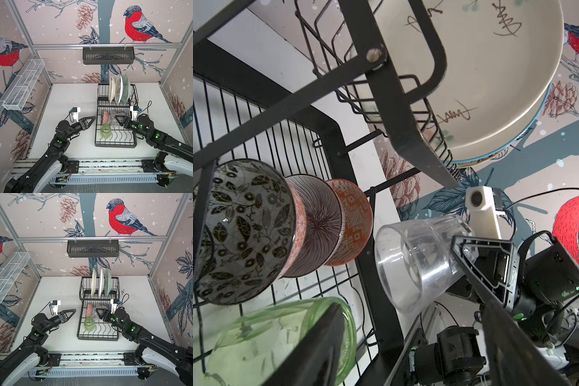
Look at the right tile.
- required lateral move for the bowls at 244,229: left
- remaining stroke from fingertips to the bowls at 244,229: 131 mm
